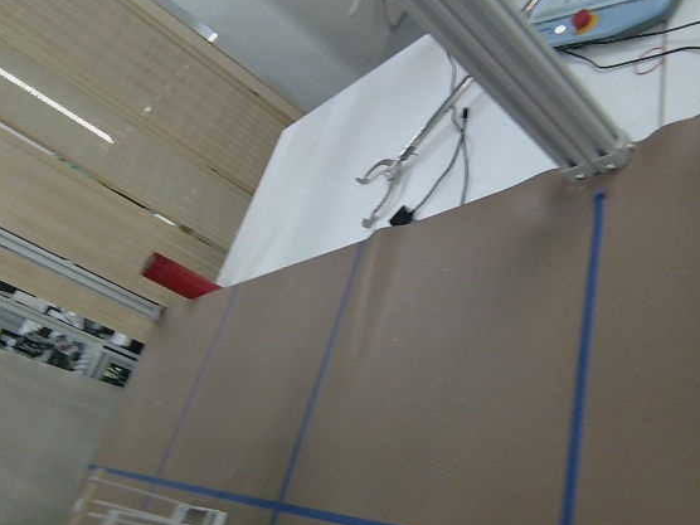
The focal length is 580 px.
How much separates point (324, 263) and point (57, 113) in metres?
1.36

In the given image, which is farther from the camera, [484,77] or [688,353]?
[484,77]

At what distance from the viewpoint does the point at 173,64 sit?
225.7 centimetres

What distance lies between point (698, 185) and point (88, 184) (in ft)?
5.63

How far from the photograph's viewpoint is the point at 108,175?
1.89 metres

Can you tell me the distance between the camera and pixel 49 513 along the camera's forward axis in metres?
1.79

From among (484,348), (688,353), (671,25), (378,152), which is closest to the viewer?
(688,353)

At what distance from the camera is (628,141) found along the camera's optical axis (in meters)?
0.57

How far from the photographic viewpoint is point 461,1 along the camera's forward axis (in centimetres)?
46.2

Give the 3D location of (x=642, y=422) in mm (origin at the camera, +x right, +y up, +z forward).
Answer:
(229, -125, 451)

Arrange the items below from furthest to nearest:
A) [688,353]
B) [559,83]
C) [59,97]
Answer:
[59,97], [559,83], [688,353]

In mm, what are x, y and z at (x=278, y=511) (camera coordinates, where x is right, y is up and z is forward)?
(-90, -316, 741)

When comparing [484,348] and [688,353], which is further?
[484,348]

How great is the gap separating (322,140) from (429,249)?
85.0cm

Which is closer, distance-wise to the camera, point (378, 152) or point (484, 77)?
point (484, 77)

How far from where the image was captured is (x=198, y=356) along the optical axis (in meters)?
1.19

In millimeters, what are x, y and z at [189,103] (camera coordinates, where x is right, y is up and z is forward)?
(-625, 618, 2266)

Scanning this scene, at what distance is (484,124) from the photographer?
101.1 centimetres

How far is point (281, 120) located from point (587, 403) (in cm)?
224.0

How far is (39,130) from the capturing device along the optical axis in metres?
1.79

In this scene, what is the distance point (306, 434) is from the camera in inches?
30.66

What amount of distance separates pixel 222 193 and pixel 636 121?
5.685 feet

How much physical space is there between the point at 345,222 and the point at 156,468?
0.59m
